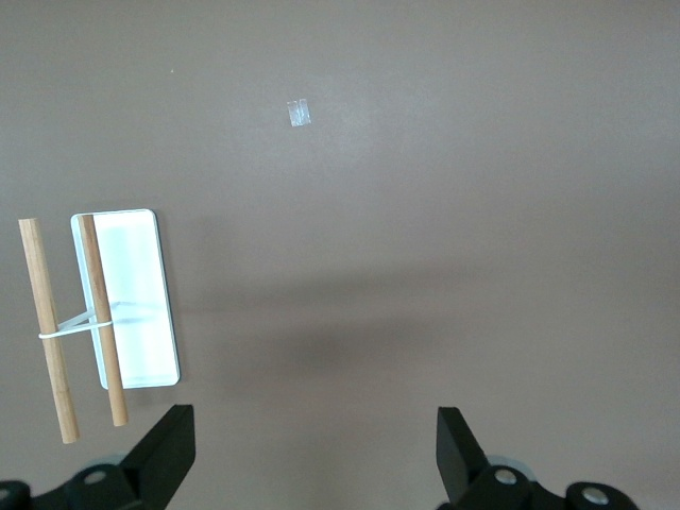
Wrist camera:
Depth-wise, of the spot at <385, 67> and the spot at <40, 295>, the nearer is the spot at <40, 295>.
Depth-wise, of the spot at <602, 71> and the spot at <54, 486>, the nearer is the spot at <602, 71>.
In this image, the depth of the spot at <373, 189> is roughly 52.4 cm.
Along the camera's viewing axis, the spot at <252, 267> is 54.0 cm out.
The scene depth at the spot at <439, 295> is 54.8 cm.
